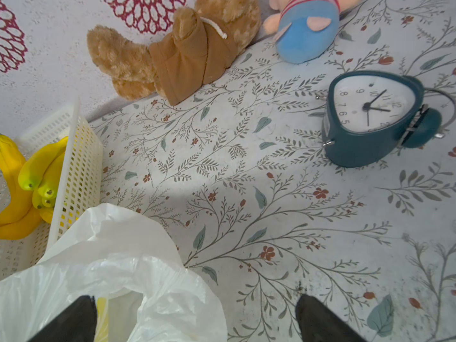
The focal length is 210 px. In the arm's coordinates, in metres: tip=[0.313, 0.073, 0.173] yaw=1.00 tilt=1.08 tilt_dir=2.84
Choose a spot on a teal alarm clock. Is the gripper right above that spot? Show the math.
Teal alarm clock: pixel (371, 109)
Going straight down, the gripper lands at: (269, 321)
Gap right in the image ~ 0.140 m
Gap up in the image ~ 0.172 m
Image right, in the arm's axes = (cos(yaw), sin(yaw)) = (cos(1.00), sin(1.00)) = (0.540, 0.841)
Image up, in the arm's axes = (-sin(yaw), cos(yaw)) = (-0.841, 0.540)
Move = gap right * image right + gap up * image up = 0.140 * (0.540, 0.841) + 0.172 * (-0.841, 0.540) = (-0.069, 0.211) m
Goal = tip + move = (0.313, 0.073) + (-0.069, 0.211) = (0.244, 0.284) m
Length of the move = sqrt((-0.069)**2 + 0.211**2) = 0.222 m
Lined up (within 0.02 m)? 0.222 >= 0.02, so no
